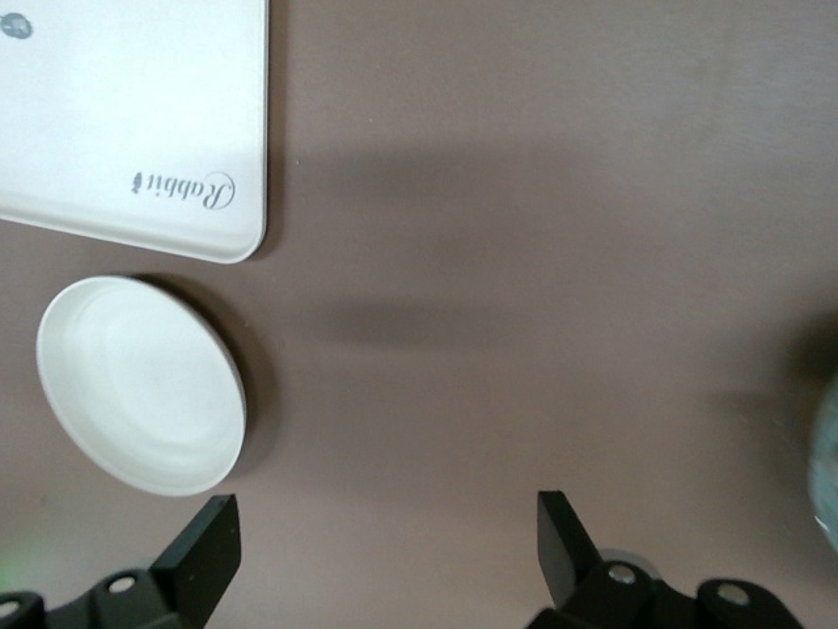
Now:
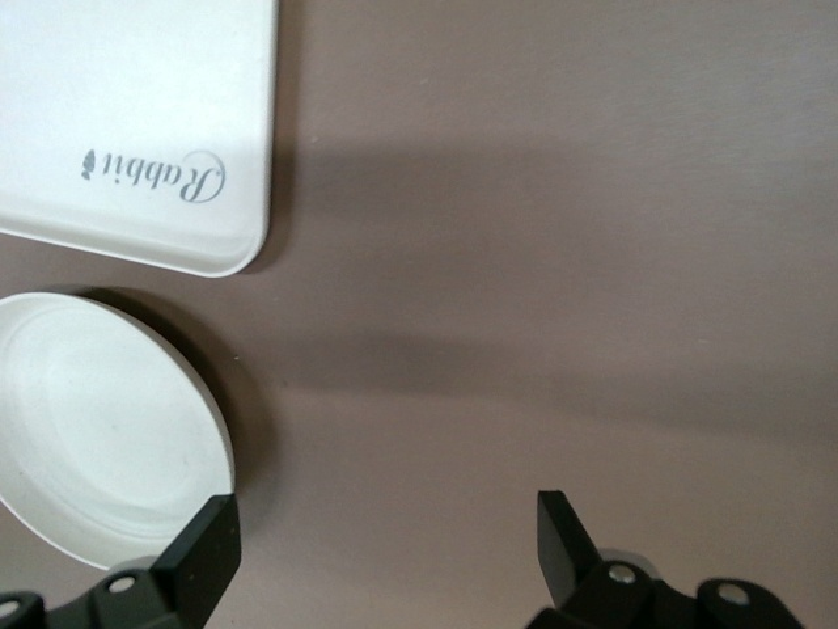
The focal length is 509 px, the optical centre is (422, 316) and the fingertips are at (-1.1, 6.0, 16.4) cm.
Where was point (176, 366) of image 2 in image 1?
[203, 330]
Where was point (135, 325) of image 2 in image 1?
[174, 301]
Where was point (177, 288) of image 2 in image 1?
[201, 272]
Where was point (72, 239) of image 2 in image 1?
[124, 237]
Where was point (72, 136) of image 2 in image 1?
[125, 161]
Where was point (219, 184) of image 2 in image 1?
[230, 195]
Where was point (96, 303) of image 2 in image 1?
[145, 284]
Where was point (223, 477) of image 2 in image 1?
[238, 419]
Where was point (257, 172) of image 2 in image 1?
[257, 185]
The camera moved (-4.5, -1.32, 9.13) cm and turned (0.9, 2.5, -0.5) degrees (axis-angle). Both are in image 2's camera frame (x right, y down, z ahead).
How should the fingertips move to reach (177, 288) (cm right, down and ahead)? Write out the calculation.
Match in image 1: (201, 272)
Lens distortion: small, but the shift is too small to rely on once the turn is undone
Depth: about 28.9 cm
Right of the camera = (x - centre x) * depth / focal length = (177 - 422) * 28.9 / 509 = -13.9 cm
Down from the camera = (y - centre y) * depth / focal length = (288 - 316) * 28.9 / 509 = -1.6 cm
From the fingertips = (right, down, depth) - fingertips = (-13.9, -1.6, 28.9) - (-1.1, 6.0, 16.4) = (-12.8, -7.6, 12.5) cm
Is that point where the fingertips would close? no
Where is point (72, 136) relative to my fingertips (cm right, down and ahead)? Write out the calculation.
Match in image 1: (125, 161)
Lens distortion: small
Corrected for the turn = (125, 161) rotated by (-0.9, -2.5, 0.5) degrees = (97, 163)
Disparity in y = 163 - 136 = 27 px
Pixels from centre = 163 - 316 = -153 px
Depth = (focal length * move down - pixels from centre * move ahead) / disparity = (509 * (-1.32) - (-153) * 9.13) / 27 = (-671.88 - (-1396.89)) / 27 = 725.01 / 27 = 26.9 cm
Right of the camera: about -18.7 cm
Down from the camera: about -9.7 cm
From the fingertips = (right, down, depth) - fingertips = (-18.7, -9.7, 26.9) - (-1.1, 6.0, 16.4) = (-17.6, -15.7, 10.5) cm
Is that point where the fingertips would close? no
